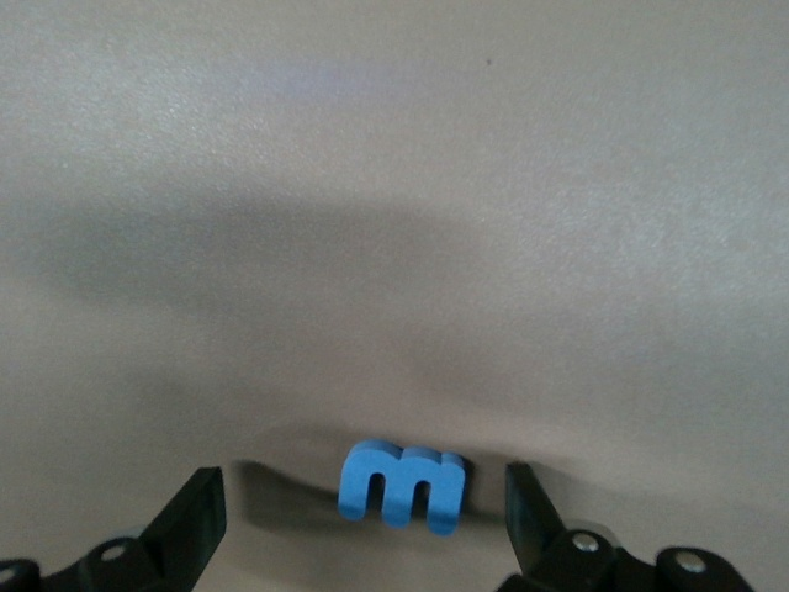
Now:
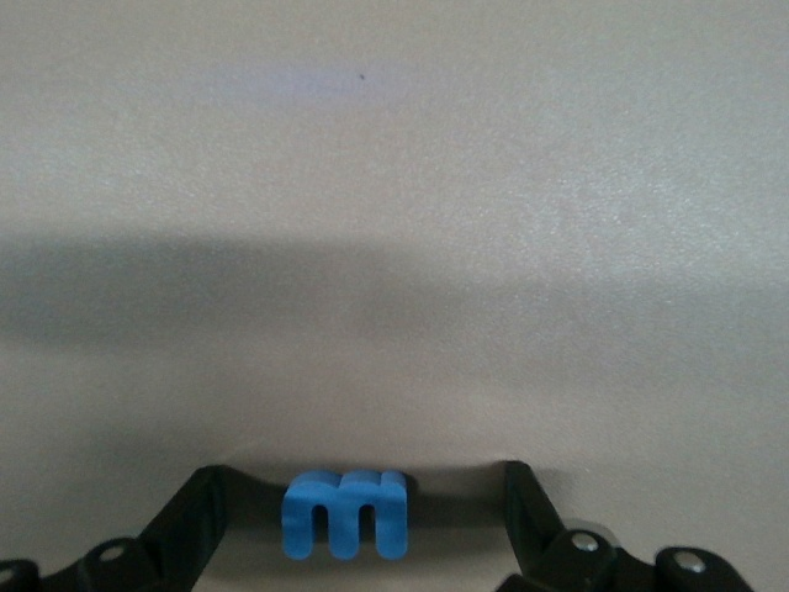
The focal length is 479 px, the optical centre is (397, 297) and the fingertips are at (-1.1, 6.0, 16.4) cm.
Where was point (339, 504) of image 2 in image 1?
[398, 476]
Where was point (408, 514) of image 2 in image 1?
[462, 496]
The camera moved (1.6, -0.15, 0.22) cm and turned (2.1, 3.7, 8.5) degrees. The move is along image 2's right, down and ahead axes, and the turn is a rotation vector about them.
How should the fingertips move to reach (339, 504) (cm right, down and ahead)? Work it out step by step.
Match in image 1: (398, 476)
Lens distortion: small
With the camera's turn undone = (398, 476) rotated by (-2.1, -3.7, -8.5) degrees = (395, 496)
Shift in x = 395 − 339 = 56 px
Pixels from centre = 395 − 397 = -2 px
Depth = (focal length × move right − pixels from centre × move ahead) / shift = (479 × 1.6 − (-2) × 0.22) / 56 = (766.4 − (-0.44)) / 56 = 766.84 / 56 = 13.7 cm
Right of the camera = (x − centre x) × depth / focal length = (339 − 397) × 13.7 / 479 = -1.7 cm
Down from the camera = (y − centre y) × depth / focal length = (504 − 297) × 13.7 / 479 = 5.9 cm
Offset = (right, down, depth) − fingertips = (-1.7, 5.9, 13.7) − (-1.1, 6.0, 16.4) = (-0.6, -0.1, -2.7) cm
Between the fingers? maybe
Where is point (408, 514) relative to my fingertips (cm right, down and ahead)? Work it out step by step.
Match in image 1: (462, 496)
Lens distortion: small
With the camera's turn undone = (462, 496) rotated by (-2.1, -3.7, -8.5) degrees = (462, 505)
Shift in x = 462 − 408 = 54 px
Pixels from centre = 462 − 397 = 65 px
Depth = (focal length × move right − pixels from centre × move ahead) / shift = (479 × 1.6 − 65 × 0.22) / 54 = (766.4 − 14.3) / 54 = 752.1 / 54 = 13.9 cm
Right of the camera = (x − centre x) × depth / focal length = (408 − 397) × 13.9 / 479 = 0.3 cm
Down from the camera = (y − centre y) × depth / focal length = (514 − 297) × 13.9 / 479 = 6.3 cm
Offset = (right, down, depth) − fingertips = (0.3, 6.3, 13.9) − (-1.1, 6.0, 16.4) = (1.4, 0.3, -2.5) cm
Between the fingers? maybe
